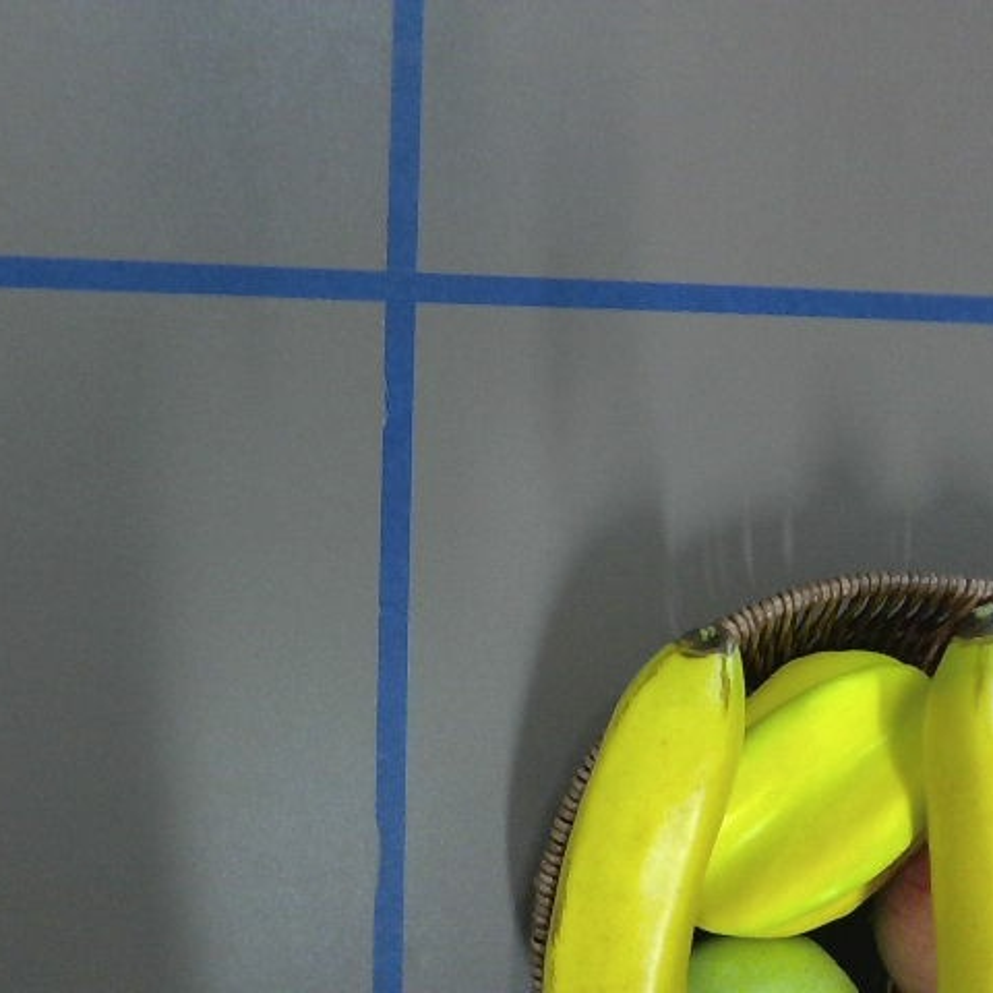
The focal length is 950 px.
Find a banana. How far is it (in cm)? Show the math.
Location: (658, 785)
Edges: (581, 798), (714, 829)
Span in the image = sqrt((714 - 581)^2 + (829 - 798)^2) = 137 px
Physical span ≈ 3.6 cm
Depth = focal length * physical span / span in the image = 950 * 3.6 / 137 = 25.0 cm
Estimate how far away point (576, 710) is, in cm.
33.0
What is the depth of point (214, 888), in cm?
31.7
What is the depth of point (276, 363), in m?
0.31
